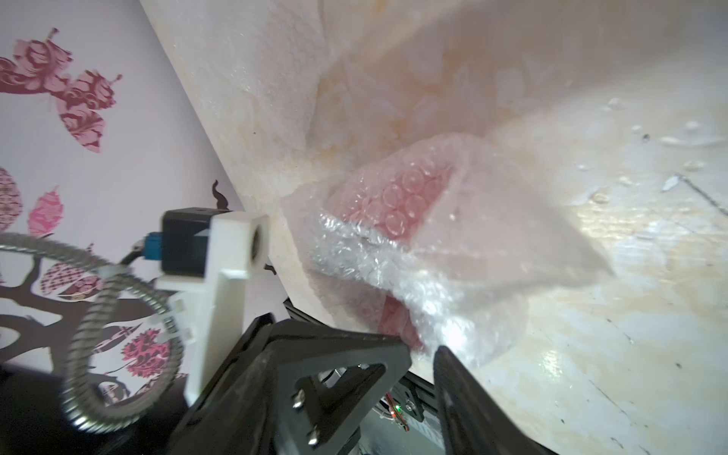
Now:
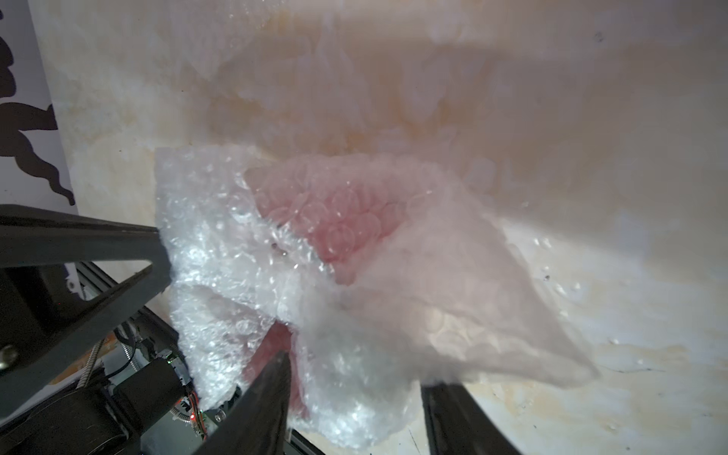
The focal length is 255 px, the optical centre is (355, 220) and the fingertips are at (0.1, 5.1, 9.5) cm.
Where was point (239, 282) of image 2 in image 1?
[349, 269]
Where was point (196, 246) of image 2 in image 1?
[317, 253]
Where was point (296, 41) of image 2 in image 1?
[336, 89]
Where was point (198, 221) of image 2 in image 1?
[312, 237]
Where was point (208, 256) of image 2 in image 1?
[325, 257]
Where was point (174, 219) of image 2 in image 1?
[300, 239]
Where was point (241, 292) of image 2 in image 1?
[353, 275]
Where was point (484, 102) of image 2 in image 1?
[478, 30]
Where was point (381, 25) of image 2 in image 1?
[379, 38]
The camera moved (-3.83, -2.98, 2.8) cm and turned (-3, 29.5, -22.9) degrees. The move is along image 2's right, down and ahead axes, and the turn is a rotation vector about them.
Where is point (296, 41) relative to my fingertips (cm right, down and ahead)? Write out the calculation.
Same point in image 1: (336, 89)
Lens distortion: small, but non-square pixels can throw off triangulation
Depth by eye ≈ 16.1 cm
Right of the camera ≈ -3.7 cm
Down from the camera ≈ -10.5 cm
From the fingertips = (right, down, depth) − fingertips = (-3.7, -10.5, 16.1) − (0.1, 5.1, 9.5) = (-3.8, -15.6, 6.6) cm
Between the fingers? no
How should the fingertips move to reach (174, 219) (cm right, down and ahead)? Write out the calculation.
Same point in image 1: (300, 239)
Lens distortion: small
With the camera's turn undone = (300, 239) rotated by (3, -29.5, 22.9) degrees = (131, 168)
Parallax in y = 168 − 219 = -51 px
Pixels from centre = 168 − 220 = -52 px
Depth = (focal length × move down − pixels from centre × move ahead) ÷ parallax = (255 × (-2.98) − (-52) × 2.8) ÷ (-51) = (-759.9 − (-145.6)) ÷ (-51) = -614.3 ÷ (-51) = 12.0 cm
Right of the camera = (x − centre x) × depth ÷ focal length = (174 − 355) × 12.0 ÷ 255 = -8.5 cm
Down from the camera = (y − centre y) × depth ÷ focal length = (219 − 220) × 12.0 ÷ 255 = 0.0 cm
From the fingertips = (right, down, depth) − fingertips = (-8.5, 0.0, 12.0) − (0.1, 5.1, 9.5) = (-8.6, -5.1, 2.5) cm
Between the fingers? no
